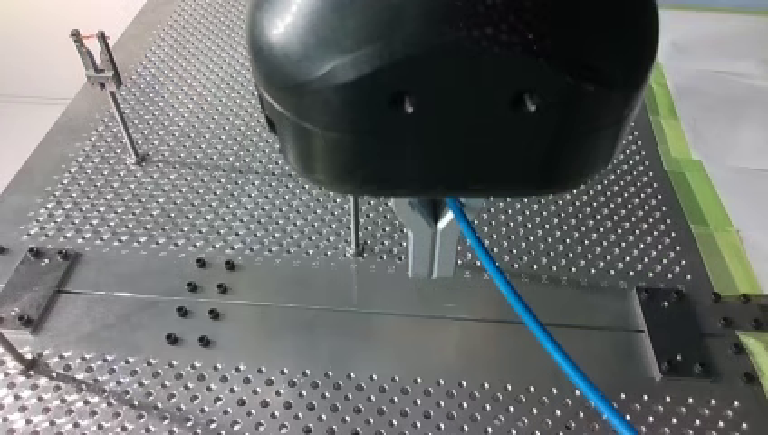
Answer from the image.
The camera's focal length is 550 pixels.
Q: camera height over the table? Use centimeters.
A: 45.3
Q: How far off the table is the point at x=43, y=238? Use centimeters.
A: 0.0
